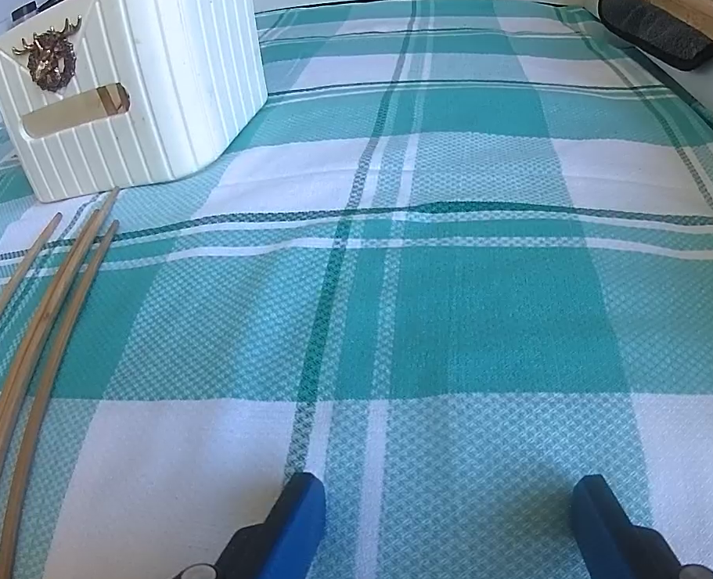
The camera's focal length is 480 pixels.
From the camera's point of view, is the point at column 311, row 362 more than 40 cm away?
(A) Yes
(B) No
B
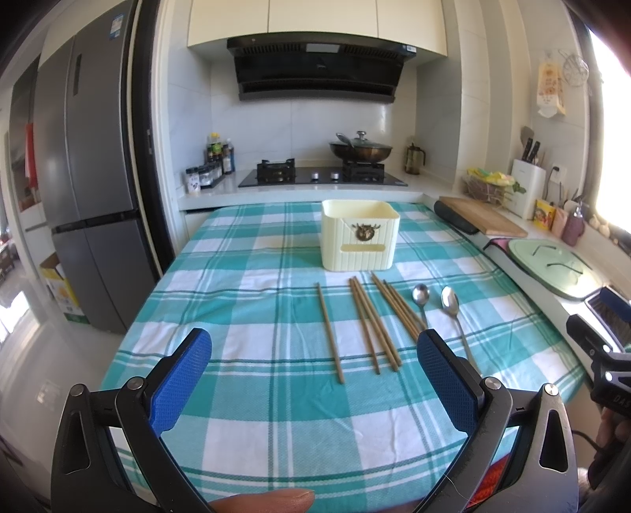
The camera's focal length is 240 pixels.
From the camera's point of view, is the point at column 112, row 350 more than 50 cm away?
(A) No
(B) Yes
B
